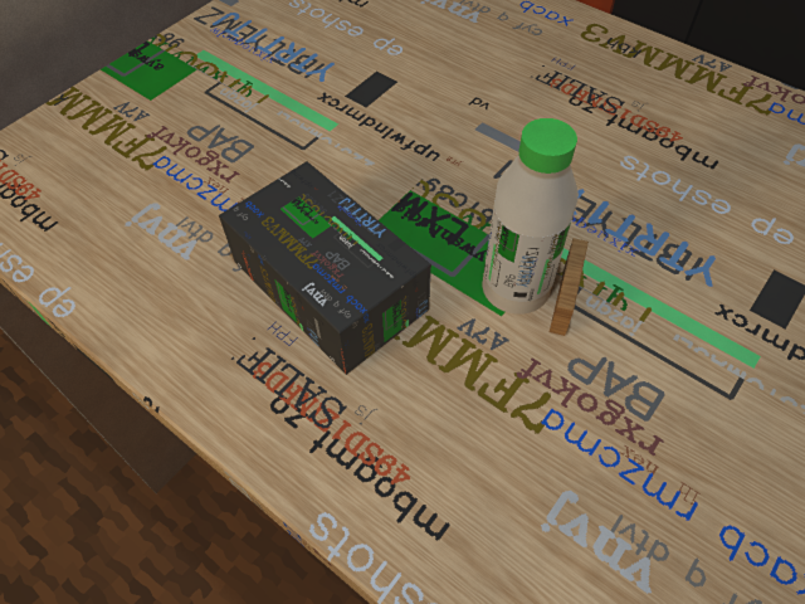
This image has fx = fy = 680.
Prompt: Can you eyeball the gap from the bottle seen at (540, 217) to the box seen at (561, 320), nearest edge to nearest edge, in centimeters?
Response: around 0.5 cm

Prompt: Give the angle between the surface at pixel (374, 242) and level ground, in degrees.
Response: around 0 deg

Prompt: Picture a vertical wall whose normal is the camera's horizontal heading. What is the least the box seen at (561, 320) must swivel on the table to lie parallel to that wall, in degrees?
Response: around 72 deg

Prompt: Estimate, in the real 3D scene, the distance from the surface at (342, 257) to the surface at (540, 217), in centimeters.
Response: around 12.6 cm

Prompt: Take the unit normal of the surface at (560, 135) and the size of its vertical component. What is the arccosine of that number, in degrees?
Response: around 0 deg

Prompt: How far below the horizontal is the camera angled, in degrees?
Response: around 56 deg

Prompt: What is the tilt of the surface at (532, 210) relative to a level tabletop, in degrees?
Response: around 68 deg

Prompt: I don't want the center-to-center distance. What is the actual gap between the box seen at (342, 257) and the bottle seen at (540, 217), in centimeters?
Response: around 4.2 cm

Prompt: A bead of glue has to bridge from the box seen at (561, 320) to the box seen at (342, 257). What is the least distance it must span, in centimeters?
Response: around 8.3 cm

